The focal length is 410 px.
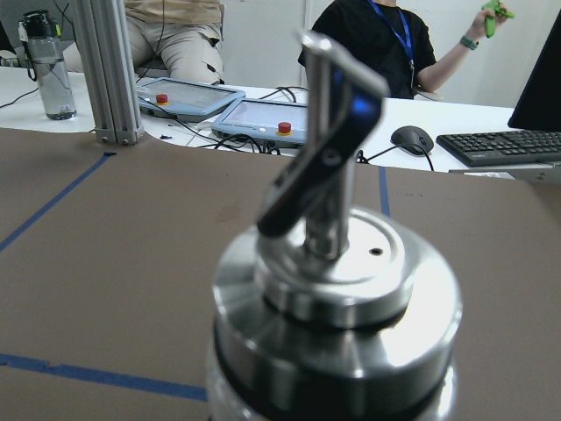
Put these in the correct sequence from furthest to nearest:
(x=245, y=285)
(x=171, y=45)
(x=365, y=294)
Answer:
(x=171, y=45) > (x=245, y=285) > (x=365, y=294)

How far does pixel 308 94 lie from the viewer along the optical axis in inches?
5.70

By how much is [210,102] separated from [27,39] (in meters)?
0.421

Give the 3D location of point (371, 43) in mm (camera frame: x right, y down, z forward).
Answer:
(352, -651, 1593)

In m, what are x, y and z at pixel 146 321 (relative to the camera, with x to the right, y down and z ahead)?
(-0.114, 0.095, 0.343)

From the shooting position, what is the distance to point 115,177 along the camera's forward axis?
1.795 ft

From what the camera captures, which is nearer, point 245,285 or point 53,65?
point 245,285

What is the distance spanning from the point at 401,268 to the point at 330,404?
5.9 cm

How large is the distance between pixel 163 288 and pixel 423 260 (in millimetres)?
264

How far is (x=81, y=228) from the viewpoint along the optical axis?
448mm

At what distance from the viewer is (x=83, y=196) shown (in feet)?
1.659

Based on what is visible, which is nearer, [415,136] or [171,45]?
[415,136]

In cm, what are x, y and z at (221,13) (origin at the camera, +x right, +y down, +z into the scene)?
(-24.8, -80.5, 166.9)

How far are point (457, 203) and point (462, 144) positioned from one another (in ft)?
1.470

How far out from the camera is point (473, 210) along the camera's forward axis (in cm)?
51.3

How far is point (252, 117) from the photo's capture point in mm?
972

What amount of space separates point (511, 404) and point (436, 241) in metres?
0.194

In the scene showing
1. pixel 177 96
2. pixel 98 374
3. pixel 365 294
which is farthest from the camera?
pixel 177 96

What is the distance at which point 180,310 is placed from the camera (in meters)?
0.355

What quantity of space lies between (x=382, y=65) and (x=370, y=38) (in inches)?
4.64

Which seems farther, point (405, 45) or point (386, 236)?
point (405, 45)

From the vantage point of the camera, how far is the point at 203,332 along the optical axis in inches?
13.22

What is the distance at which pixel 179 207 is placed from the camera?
49.2cm
